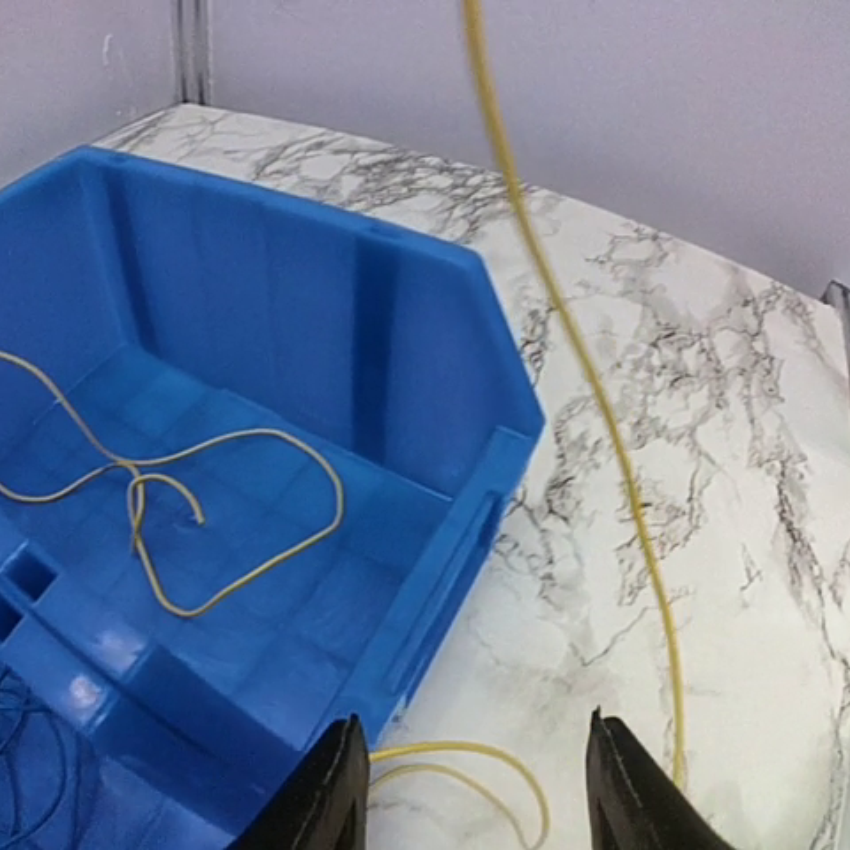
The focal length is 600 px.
Operator: Up or down from the gripper's aim in the wrist cam: how far to the blue bin @ (195, 305)? Round it.
Robot: Up by 0.04m.
Operator: gripper pushed 0.1m where it points... still short of the blue bin @ (195, 305)? Answer yes or no.
Robot: Yes.
